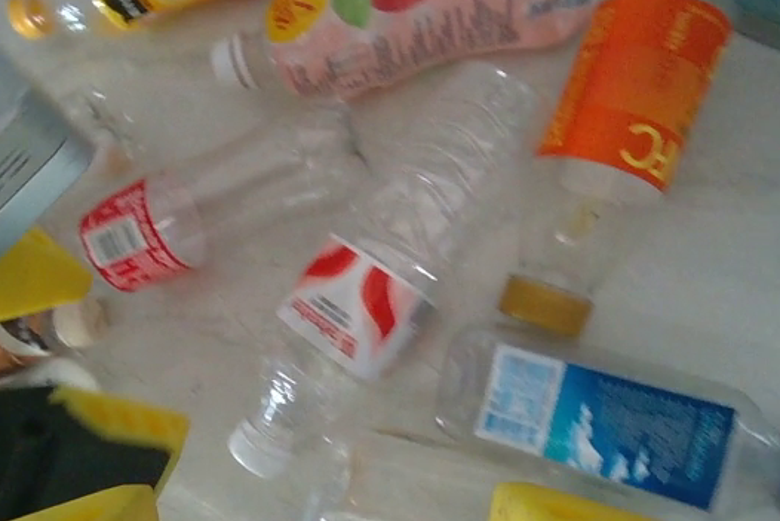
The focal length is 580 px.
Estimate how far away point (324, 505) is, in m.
0.32
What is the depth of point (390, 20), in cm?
28.7
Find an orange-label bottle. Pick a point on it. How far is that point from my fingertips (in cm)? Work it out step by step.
Where the fingertips would meet: at (321, 514), depth: about 9.3 cm
Orange-label bottle: at (650, 54), depth: about 24.0 cm
Ahead = object depth - fingertip depth = 24.0 - 9.3 = 14.7 cm
Right of the fingertips: about 13.9 cm
Down from the fingertips: about -13.5 cm
Straight-line distance = sqrt(ahead^2 + right^2 + down^2) = sqrt(14.7^2 + 13.9^2 + (-13.5)^2) = 24.3 cm
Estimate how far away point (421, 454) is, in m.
0.31
